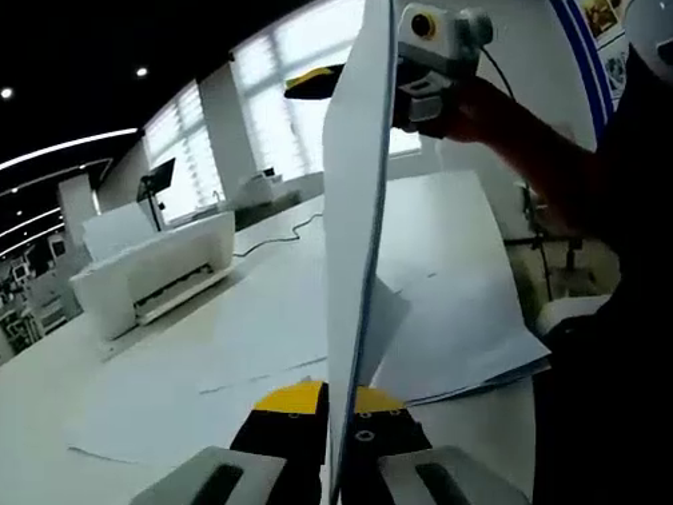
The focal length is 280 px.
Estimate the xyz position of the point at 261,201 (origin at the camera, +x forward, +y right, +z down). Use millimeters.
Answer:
(2457, -680, -466)

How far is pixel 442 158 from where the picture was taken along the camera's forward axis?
2.145m

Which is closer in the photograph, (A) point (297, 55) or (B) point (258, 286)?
(B) point (258, 286)

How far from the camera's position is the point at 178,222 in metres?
3.698

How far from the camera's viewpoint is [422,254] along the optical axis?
462 millimetres

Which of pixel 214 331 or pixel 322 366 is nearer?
pixel 322 366

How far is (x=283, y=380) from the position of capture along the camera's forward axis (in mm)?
248

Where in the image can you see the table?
[24, 466]

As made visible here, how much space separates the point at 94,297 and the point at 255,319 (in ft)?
1.055

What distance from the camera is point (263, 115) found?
268.0cm

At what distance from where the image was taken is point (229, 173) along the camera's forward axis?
3094 mm

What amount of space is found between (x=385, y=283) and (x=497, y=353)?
0.690ft

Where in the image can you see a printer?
[151, 273]

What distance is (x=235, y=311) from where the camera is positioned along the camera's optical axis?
0.434 meters

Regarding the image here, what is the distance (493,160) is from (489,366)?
227.8 cm

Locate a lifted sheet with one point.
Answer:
(355,198)

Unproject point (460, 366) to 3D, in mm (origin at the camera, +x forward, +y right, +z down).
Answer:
(204, 103, 94)

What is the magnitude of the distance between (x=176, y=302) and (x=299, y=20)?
294.0 cm

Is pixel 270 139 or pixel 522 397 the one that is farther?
pixel 270 139

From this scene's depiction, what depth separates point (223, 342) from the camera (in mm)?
341
